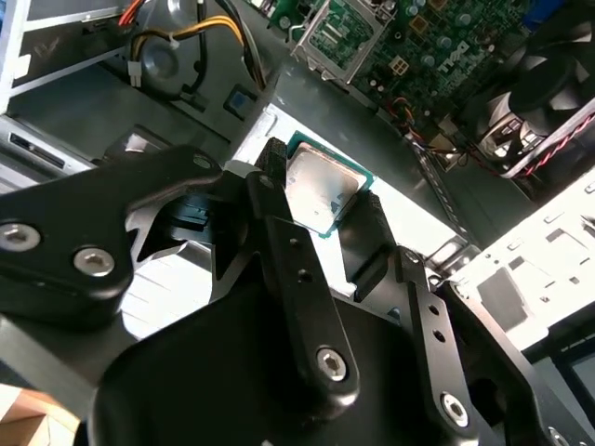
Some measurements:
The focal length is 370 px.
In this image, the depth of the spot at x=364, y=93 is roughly 31 centimeters.
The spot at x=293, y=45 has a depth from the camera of 29 centimeters.
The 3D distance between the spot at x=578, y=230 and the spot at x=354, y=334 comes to 42 centimeters.
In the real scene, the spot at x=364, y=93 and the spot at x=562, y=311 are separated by 39 centimeters, point to point.
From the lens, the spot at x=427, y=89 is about 30 centimeters away.
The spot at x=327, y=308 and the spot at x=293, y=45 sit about 27 centimeters from each other.
